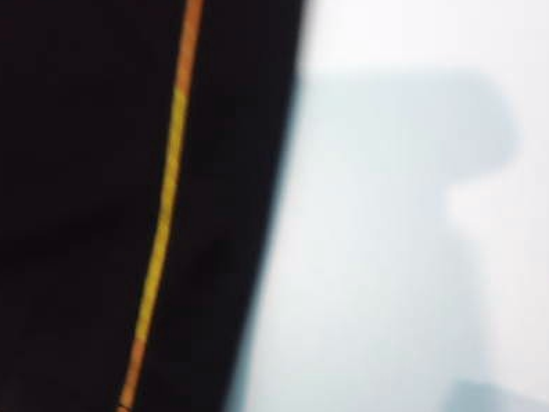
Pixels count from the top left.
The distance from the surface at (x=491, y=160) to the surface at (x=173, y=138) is nine centimetres.
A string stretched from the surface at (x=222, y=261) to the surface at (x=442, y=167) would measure seven centimetres.
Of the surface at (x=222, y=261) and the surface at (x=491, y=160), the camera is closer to the surface at (x=491, y=160).
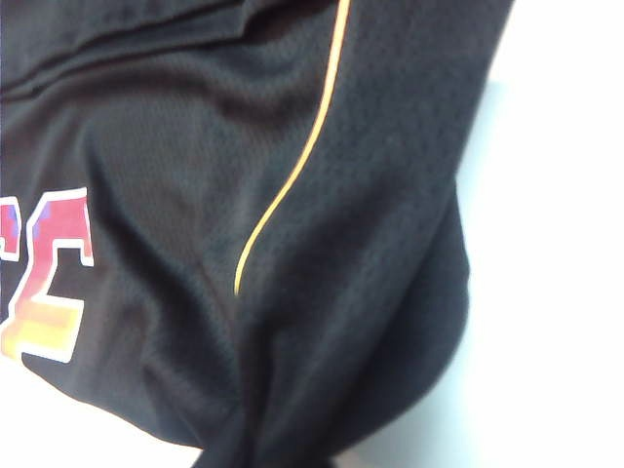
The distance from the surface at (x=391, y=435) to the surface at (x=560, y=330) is five centimetres.
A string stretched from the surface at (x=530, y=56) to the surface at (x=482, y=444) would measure nine centimetres.
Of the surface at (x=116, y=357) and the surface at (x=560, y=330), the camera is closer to the surface at (x=560, y=330).
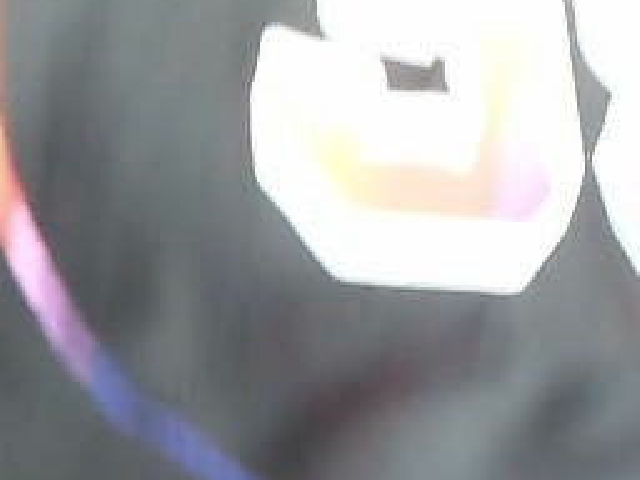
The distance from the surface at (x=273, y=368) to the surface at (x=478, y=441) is six centimetres.
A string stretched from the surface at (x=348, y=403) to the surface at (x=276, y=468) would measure three centimetres.
